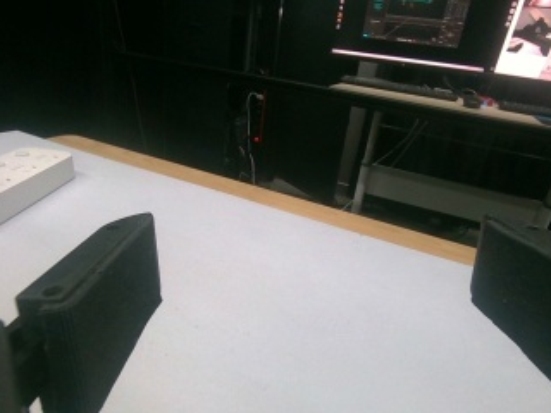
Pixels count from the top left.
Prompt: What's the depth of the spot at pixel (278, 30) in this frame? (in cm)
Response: 216 cm

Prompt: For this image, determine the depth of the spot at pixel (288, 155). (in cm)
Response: 243 cm

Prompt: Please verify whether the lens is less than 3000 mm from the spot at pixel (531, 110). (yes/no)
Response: yes

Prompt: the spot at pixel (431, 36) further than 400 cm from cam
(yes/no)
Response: no

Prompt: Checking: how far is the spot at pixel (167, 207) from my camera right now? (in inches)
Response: 18 in

